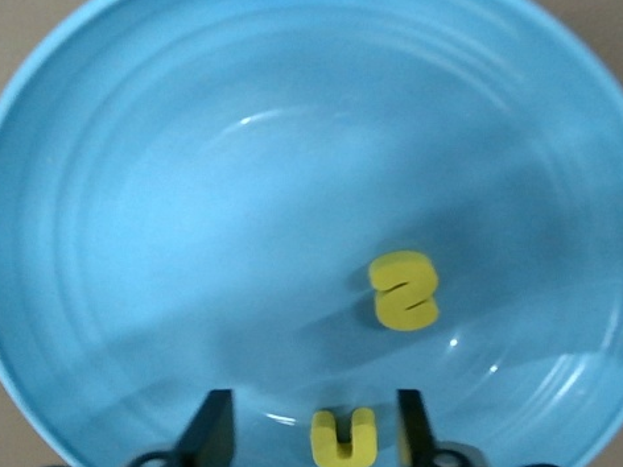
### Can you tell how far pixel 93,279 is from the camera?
16.3cm

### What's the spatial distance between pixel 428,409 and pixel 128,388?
10.2cm

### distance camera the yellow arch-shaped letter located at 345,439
18.4cm

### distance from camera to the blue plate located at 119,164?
15.0cm

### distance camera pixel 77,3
13.9cm

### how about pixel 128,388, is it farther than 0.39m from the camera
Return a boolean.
false

